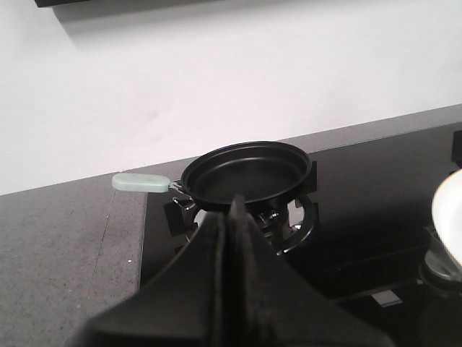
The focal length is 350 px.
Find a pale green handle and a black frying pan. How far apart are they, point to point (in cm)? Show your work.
Pale green handle: pixel (141, 183), depth: about 40.2 cm
Black frying pan: pixel (246, 173), depth: about 50.2 cm
Offset across the image: about 12.4 cm
Depth offset = 50.2 - 40.2 = 10.0 cm
Straight-line distance = sqrt(offset across the image^2 + depth offset^2) = sqrt(12.4^2 + 10.0^2) = 15.9 cm
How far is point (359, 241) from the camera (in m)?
0.42
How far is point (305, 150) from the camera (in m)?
0.69
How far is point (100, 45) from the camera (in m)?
0.61
